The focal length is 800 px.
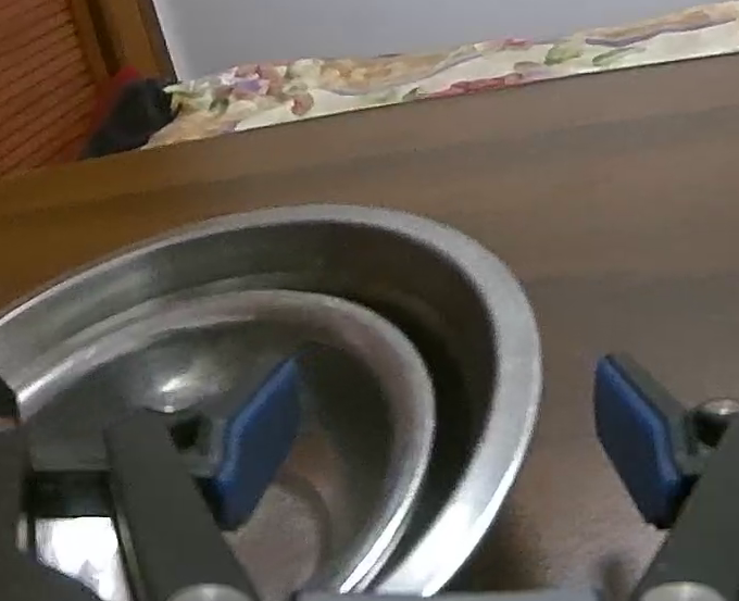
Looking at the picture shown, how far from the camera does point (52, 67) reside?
1.358 meters

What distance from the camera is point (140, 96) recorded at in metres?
1.428

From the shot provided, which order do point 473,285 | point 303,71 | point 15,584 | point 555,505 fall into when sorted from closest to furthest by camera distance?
point 15,584 < point 473,285 < point 555,505 < point 303,71

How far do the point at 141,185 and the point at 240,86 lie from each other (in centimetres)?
111.4

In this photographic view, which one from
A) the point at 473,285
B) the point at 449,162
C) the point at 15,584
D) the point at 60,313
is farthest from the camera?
the point at 449,162

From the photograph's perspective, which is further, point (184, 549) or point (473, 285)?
point (473, 285)

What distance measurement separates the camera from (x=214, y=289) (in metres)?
0.217

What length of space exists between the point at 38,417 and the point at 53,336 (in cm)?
2.4

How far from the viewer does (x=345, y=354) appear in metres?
0.188

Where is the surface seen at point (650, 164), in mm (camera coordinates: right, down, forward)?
(119, -56, 324)

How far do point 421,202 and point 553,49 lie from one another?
3.768ft

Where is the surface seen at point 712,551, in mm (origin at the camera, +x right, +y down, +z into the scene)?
(30, 23, 65)

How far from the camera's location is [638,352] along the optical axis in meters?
0.227

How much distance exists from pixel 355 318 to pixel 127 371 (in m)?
0.069

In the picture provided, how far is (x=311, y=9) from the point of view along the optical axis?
2.299m

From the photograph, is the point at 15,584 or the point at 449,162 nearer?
the point at 15,584

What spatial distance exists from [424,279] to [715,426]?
0.313 feet

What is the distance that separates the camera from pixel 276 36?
2384 mm

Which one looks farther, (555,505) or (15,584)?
(555,505)

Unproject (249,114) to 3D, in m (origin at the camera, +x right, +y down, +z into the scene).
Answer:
(-0.222, -0.333, 1.428)

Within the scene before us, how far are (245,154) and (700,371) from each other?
330mm

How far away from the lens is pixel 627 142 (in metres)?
0.350

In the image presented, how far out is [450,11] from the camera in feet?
7.148
